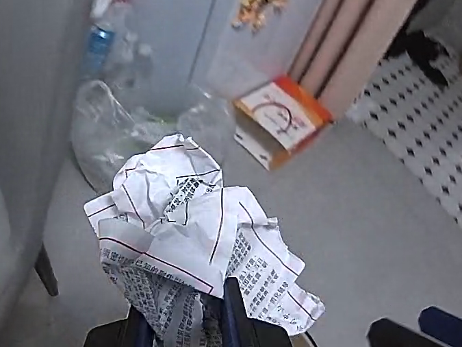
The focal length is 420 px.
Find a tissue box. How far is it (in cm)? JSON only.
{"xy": [280, 118], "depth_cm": 116.2}
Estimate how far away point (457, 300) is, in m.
1.065
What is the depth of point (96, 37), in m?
0.875
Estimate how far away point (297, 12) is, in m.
1.036
